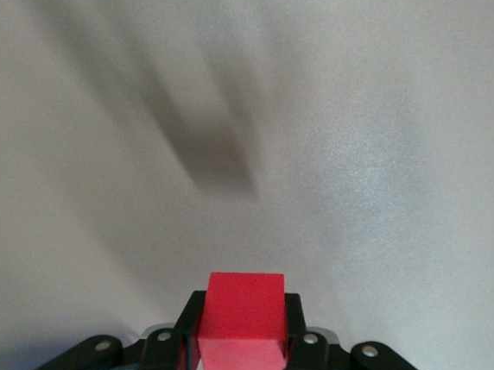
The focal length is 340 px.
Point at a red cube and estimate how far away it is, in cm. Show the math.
Location: (244, 326)
Endpoints: (199, 326), (287, 329)
Span in pixels = sqrt((287 - 199)**2 + (329 - 326)**2) = 88 px
Actual span ~ 3.4 cm
Distance = focal length * actual span / span in pixels = 340 * 3.4 / 88 = 13.1 cm
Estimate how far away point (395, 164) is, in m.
0.190
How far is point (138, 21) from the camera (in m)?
0.167
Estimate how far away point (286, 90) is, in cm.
17.4
